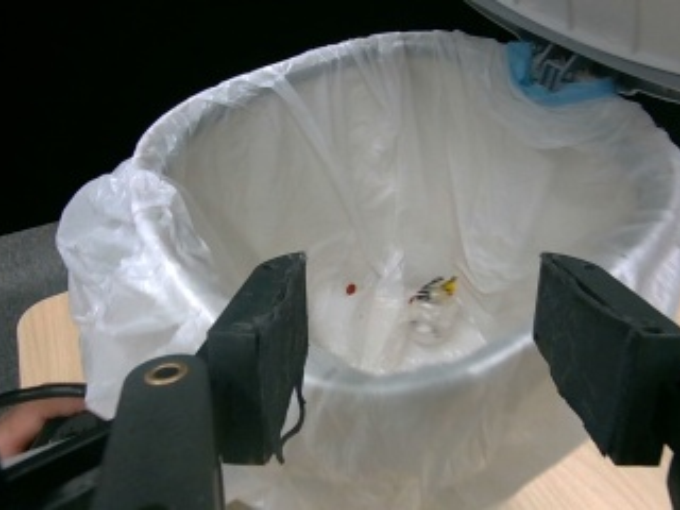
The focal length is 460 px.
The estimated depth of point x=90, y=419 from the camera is 0.23 m.
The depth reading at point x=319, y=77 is 0.25 m.
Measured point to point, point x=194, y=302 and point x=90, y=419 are 0.13 m apart.
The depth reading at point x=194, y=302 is 0.14 m.
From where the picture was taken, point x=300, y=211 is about 0.30 m away.
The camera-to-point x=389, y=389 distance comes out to 0.12 m.
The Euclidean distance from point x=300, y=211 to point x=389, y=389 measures 0.19 m.
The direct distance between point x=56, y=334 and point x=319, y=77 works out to 0.33 m.
